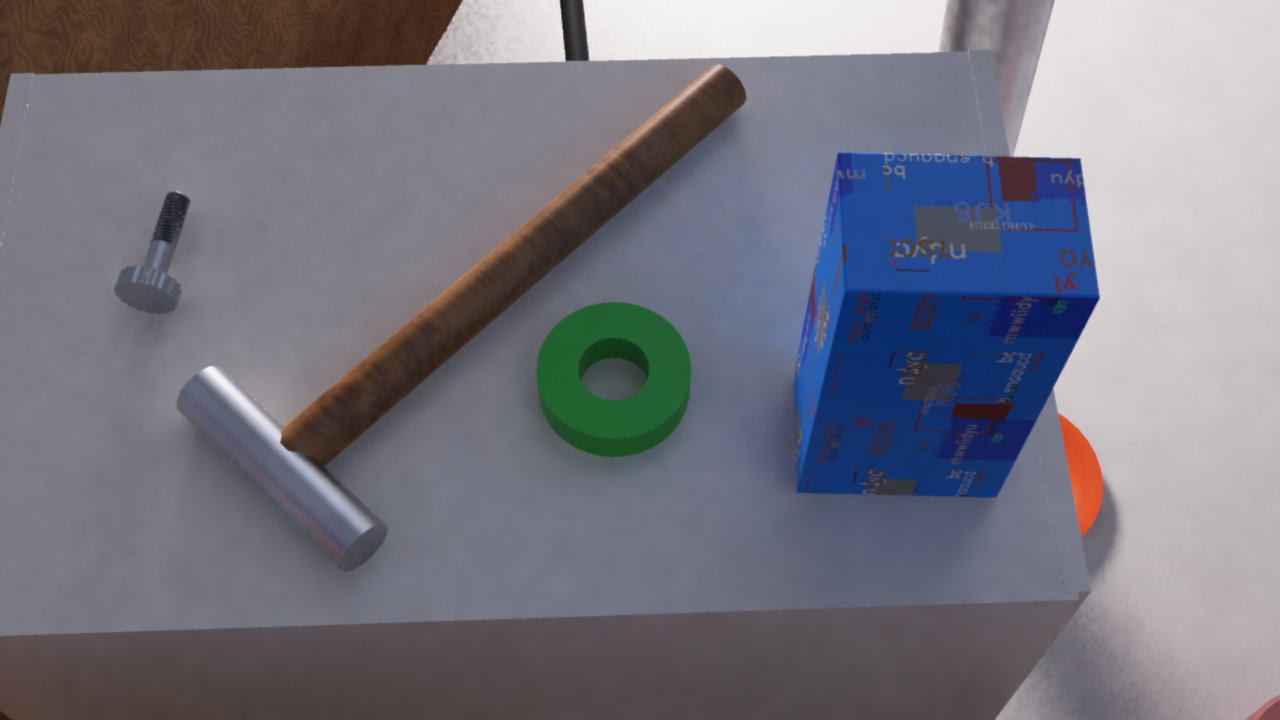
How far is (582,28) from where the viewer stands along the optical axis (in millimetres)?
1404

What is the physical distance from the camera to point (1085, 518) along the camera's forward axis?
130.4 cm

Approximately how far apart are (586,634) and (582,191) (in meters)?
0.21

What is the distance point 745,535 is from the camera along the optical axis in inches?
26.82

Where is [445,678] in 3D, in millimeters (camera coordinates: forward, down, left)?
(732, 150, 92)

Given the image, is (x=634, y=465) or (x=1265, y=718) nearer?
(x=634, y=465)

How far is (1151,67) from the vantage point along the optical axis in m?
1.55

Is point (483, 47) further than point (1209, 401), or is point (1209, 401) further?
point (483, 47)

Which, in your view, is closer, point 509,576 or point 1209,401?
point 509,576

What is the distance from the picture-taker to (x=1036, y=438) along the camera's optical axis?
705 millimetres

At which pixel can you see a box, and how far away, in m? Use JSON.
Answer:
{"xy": [938, 320], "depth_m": 0.555}

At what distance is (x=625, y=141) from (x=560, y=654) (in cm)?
24.7

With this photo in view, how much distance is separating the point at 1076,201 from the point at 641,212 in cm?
25.8

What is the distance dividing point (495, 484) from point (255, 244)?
0.18m

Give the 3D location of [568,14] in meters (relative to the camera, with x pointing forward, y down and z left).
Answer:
(1.406, -0.313, 0.065)

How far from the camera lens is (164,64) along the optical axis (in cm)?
127.7

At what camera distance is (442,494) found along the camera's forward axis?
689 mm

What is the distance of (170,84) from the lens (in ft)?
2.62
